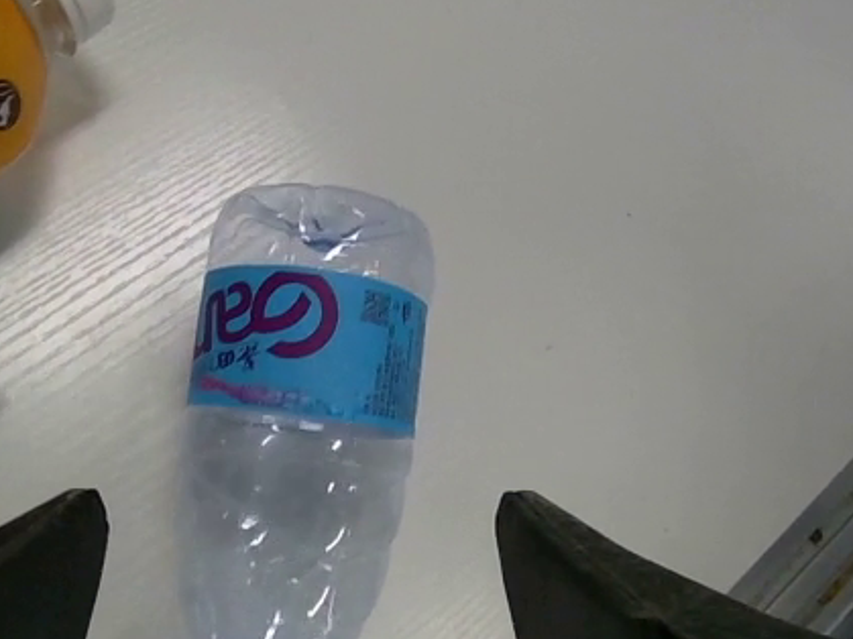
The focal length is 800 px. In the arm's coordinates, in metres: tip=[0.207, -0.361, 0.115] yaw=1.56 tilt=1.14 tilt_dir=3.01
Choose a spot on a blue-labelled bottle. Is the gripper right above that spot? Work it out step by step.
Blue-labelled bottle: at (308, 355)
Where the gripper would land: (248, 533)
Offset right in the image ≈ 0.010 m
Offset up in the image ≈ 0.041 m
Image right, in the arm's axes = (cos(yaw), sin(yaw)) = (cos(1.56), sin(1.56)) = (0.011, 1.000)
Image up, in the arm's axes = (-sin(yaw), cos(yaw)) = (-1.000, 0.011)
Move = offset right * image right + offset up * image up = 0.010 * (0.011, 1.000) + 0.041 * (-1.000, 0.011) = (-0.041, 0.010) m
Target = tip + move = (0.207, -0.361) + (-0.041, 0.010) = (0.166, -0.351) m
Distance to move = sqrt((-0.041)^2 + 0.010^2) = 0.042 m
Lined up (within 0.02 m)? 0.042 >= 0.02, so no
